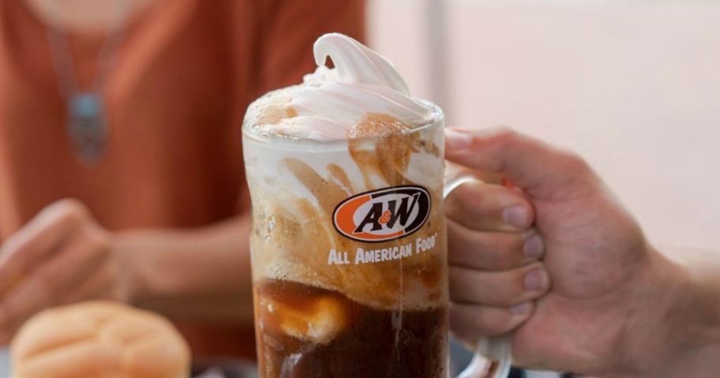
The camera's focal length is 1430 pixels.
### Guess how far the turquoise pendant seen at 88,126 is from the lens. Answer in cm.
118.6 cm

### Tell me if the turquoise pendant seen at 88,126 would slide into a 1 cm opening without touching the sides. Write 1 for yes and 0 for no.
0

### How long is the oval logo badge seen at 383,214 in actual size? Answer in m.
0.041 m

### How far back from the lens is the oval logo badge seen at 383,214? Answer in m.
0.601 m

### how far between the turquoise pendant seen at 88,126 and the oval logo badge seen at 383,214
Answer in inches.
25.0 in

